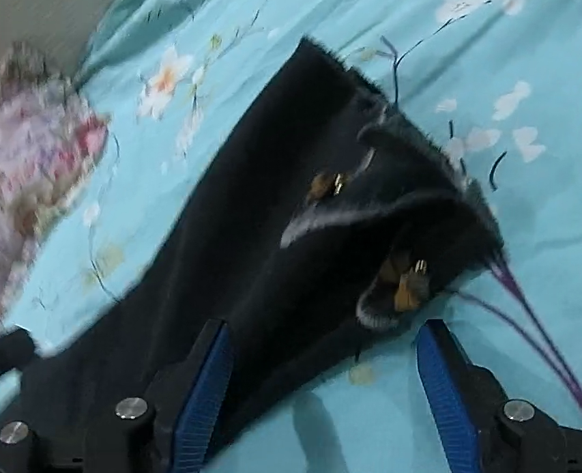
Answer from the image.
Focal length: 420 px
Is the separation between pixel (576, 377) and the camera under 0.2 metres? Write 1 for yes and 0 for no. 1
In this picture, how far from the camera is pixel (488, 312) (m)? No need to be exact. Leave out the unit. 0.11
Has pixel (390, 39) got more than 0.08 metres of space between it and the camera? Write 1 for yes and 0 for no. 1
Which is the closer of the two, pixel (413, 151) or pixel (202, 198)? pixel (413, 151)
